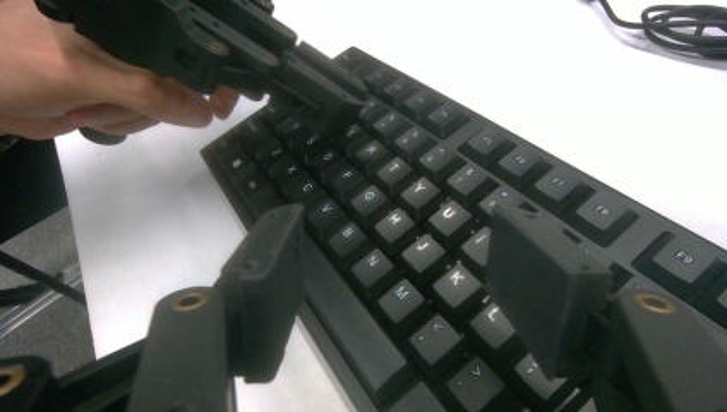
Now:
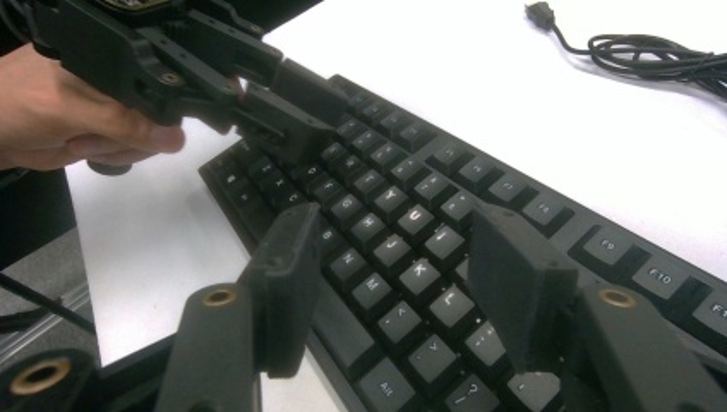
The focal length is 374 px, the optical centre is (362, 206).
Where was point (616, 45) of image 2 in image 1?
[675, 18]
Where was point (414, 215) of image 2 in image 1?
[448, 212]
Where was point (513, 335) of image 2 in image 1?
on the gripper
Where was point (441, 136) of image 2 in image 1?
[475, 120]
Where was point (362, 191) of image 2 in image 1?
[386, 182]
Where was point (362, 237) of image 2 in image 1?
[388, 237]
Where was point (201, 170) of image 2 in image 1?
[203, 152]
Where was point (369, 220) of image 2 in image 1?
[396, 216]
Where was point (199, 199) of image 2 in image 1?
[202, 183]
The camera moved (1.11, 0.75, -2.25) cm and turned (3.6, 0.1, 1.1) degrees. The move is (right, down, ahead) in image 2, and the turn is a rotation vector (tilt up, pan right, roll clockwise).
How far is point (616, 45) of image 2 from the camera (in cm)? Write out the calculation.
Same point in image 1: (675, 18)
Lens distortion: small
Without the rotation = (675, 18) rotated by (-3.6, -0.1, -1.1) degrees = (661, 41)
Parallax in x = 661 - 616 = 45 px
Pixels from centre = 661 - 362 = 299 px
Depth = (focal length * move right - pixels from centre * move ahead) / parallax = (374 * 1.11 - 299 * (-2.25)) / 45 = (415.14 - (-672.75)) / 45 = 1087.89 / 45 = 24.2 cm
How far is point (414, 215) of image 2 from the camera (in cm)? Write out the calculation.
Same point in image 1: (448, 212)
Lens distortion: small
Without the rotation = (448, 212) rotated by (-3.6, -0.1, -1.1) degrees = (448, 234)
Parallax in x = 448 - 414 = 34 px
Pixels from centre = 448 - 362 = 86 px
Depth = (focal length * move right - pixels from centre * move ahead) / parallax = (374 * 1.11 - 86 * (-2.25)) / 34 = (415.14 - (-193.5)) / 34 = 608.64 / 34 = 17.9 cm
